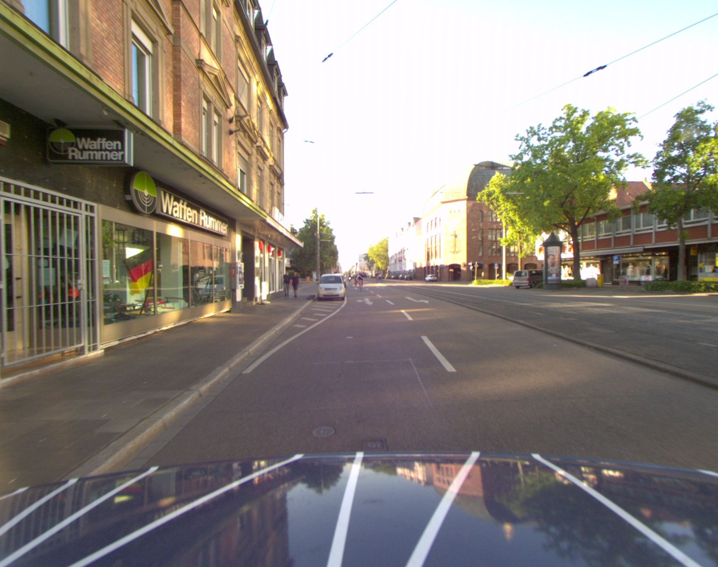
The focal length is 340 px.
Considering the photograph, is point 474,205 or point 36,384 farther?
point 474,205

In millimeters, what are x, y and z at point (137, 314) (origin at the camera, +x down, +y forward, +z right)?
(755, 8310, -5361)

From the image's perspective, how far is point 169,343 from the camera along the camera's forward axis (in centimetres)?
806

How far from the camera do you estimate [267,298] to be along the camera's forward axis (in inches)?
775

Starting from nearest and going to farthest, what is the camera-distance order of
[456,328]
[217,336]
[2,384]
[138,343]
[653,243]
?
[2,384] < [138,343] < [217,336] < [456,328] < [653,243]

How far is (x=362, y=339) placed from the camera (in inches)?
338

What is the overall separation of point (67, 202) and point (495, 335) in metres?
8.92

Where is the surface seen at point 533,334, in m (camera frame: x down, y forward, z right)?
(1.26, 8.52, 4.33)

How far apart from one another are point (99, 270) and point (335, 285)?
1521 centimetres

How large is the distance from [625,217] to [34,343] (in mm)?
44001

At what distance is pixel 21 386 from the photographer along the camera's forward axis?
181 inches

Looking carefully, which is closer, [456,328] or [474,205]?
[456,328]

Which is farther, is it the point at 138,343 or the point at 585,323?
the point at 585,323

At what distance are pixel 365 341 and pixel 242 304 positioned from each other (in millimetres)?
8892

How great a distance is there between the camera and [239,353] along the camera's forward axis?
7119 mm

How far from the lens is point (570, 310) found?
12831 millimetres

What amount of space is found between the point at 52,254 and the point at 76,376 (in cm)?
192

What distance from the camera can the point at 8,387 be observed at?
4556mm

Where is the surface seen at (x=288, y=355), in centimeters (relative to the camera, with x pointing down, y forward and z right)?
(150, 721, -148)

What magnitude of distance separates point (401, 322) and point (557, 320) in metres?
4.75

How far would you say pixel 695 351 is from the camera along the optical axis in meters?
6.30

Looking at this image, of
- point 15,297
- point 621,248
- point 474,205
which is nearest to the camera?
point 15,297

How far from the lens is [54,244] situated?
18.8 ft
